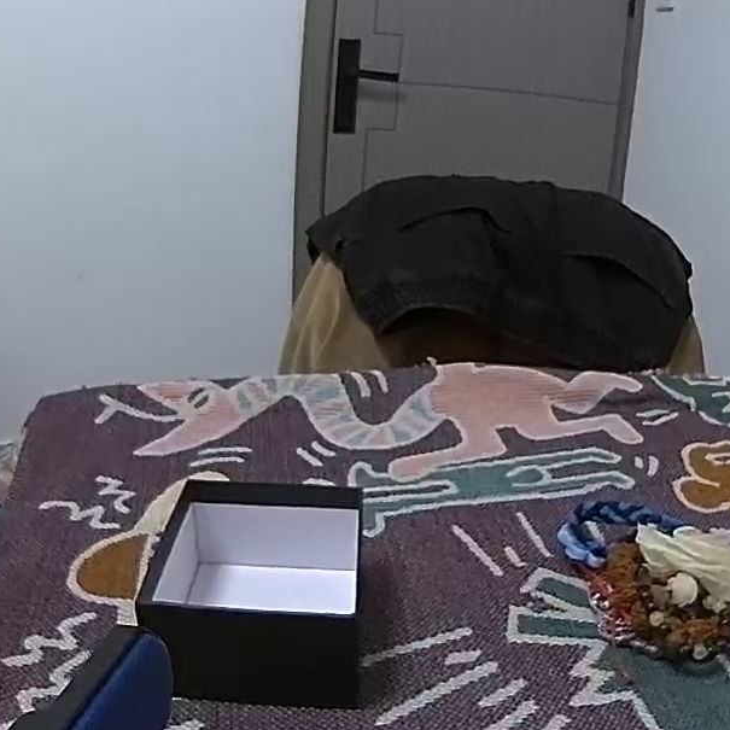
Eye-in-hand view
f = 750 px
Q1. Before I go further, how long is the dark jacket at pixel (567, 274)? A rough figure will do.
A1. It's about 49 cm long.

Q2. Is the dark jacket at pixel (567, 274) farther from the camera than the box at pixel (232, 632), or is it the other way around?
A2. That would be the dark jacket.

